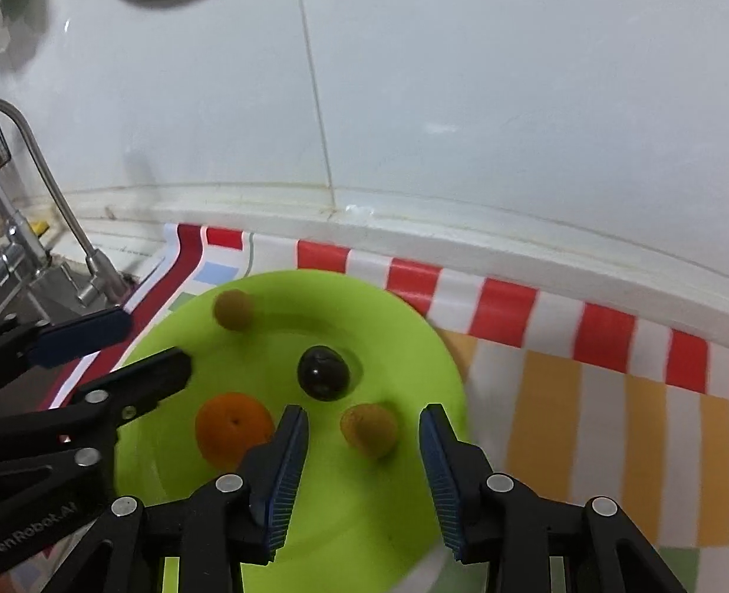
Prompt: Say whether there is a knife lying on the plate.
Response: No, there is no knife visible on the plate.

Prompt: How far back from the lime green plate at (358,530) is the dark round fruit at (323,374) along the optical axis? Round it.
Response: 2 inches

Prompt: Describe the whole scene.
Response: A green plate holding several round, fruit-like items sits on a colorful striped and checked covering, with black robot gripper parts reaching over it. A pale wall is behind the plate, and a metal faucet and part of a sink are visible at the left.

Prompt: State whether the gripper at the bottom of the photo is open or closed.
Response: It is open.

